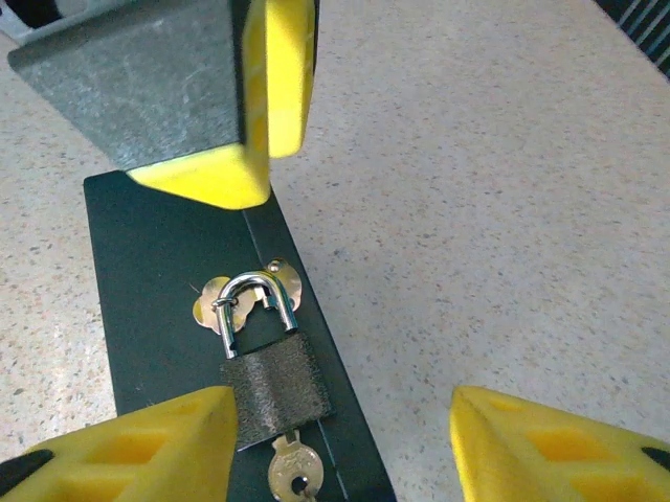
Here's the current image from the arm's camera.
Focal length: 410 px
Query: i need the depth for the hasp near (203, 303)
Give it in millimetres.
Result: 149 millimetres
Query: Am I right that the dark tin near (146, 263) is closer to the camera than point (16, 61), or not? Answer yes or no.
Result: No
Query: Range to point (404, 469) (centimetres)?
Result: 24.6 centimetres
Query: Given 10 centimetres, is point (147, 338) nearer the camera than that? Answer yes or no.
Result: No
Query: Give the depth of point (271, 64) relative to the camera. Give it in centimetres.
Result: 15.5 centimetres
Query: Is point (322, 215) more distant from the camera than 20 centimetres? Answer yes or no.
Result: Yes
